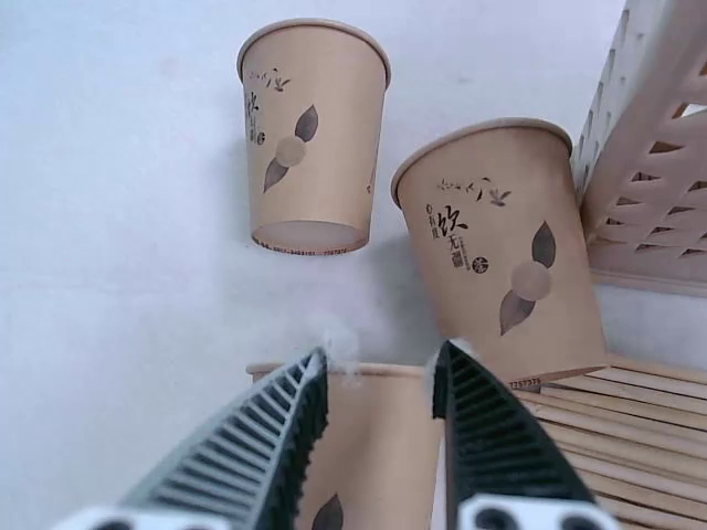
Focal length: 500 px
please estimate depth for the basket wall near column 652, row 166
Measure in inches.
5 inches
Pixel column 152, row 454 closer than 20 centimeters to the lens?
No
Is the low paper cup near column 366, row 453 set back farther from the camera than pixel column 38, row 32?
No
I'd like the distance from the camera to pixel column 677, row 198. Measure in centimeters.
15 centimeters
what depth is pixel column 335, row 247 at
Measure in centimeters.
23 centimeters
